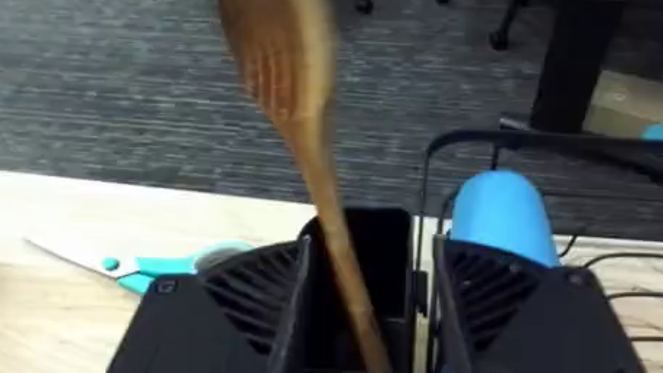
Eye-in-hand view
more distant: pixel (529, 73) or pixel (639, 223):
pixel (529, 73)
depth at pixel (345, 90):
1.96 metres
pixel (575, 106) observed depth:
1.46 metres
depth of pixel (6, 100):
2.06 metres
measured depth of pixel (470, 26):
2.16 metres
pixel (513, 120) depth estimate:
1.66 metres
